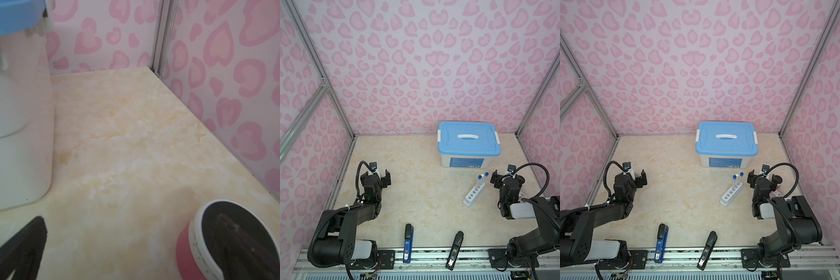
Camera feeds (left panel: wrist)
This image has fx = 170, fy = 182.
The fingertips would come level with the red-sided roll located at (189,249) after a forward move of 1.8 centimeters.
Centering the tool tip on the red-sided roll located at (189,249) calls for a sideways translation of 5.0 centimeters right.
